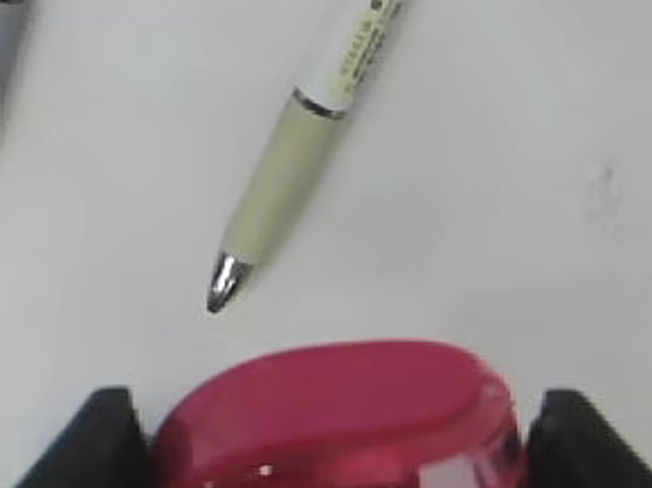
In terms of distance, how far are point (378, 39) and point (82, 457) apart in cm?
13.1

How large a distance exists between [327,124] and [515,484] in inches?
4.91

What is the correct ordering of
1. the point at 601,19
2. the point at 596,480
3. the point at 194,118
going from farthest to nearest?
1. the point at 194,118
2. the point at 601,19
3. the point at 596,480

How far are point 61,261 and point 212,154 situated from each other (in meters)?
0.05

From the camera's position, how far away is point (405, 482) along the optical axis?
0.10m

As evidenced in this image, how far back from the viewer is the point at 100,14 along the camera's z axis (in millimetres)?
230

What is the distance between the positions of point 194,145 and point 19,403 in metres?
0.08

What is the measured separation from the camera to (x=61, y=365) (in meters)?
0.27

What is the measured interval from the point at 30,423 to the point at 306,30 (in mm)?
122

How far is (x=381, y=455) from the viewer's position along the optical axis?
101mm

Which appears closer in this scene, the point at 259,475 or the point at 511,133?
the point at 259,475

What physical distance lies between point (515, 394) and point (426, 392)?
148mm

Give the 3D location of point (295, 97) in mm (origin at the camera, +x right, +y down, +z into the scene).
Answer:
(-6, -29, 220)

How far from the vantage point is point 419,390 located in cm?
10.4

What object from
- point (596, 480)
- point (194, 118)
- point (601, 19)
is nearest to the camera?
point (596, 480)

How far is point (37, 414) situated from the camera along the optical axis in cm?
27.3

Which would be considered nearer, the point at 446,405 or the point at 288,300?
the point at 446,405

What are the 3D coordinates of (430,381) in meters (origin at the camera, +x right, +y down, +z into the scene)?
(0.010, 0.013, 0.104)

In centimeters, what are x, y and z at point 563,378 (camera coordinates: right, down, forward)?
(5.2, 2.9, 24.3)

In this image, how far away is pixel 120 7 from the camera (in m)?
0.23

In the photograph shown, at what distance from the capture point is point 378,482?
0.336ft

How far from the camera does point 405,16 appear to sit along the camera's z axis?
0.22 m

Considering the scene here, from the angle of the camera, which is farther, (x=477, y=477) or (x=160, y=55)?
(x=160, y=55)
